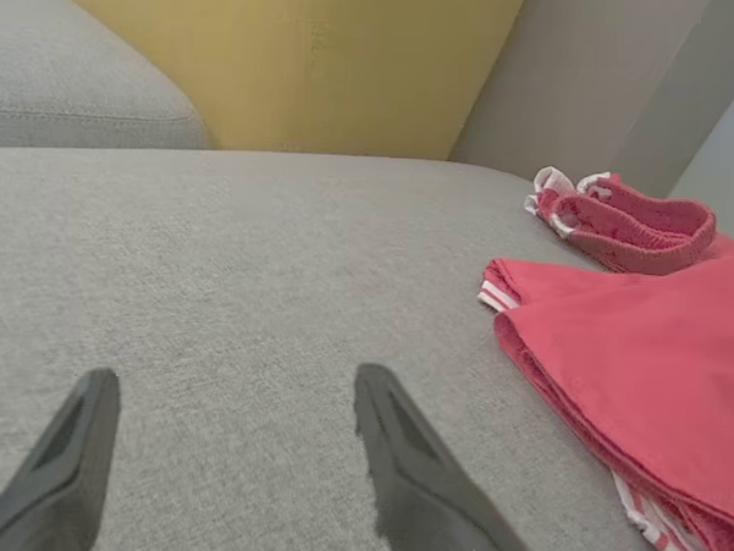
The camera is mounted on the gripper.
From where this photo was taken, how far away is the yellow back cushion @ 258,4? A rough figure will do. 62 cm.
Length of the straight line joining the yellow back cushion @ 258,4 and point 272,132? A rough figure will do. 13 cm.
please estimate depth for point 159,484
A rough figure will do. 15 cm.
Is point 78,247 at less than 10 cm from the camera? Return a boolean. False
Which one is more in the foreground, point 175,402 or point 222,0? Point 175,402.
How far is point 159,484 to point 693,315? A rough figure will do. 25 cm.
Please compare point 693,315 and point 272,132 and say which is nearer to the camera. Point 693,315.
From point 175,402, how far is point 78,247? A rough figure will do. 10 cm.
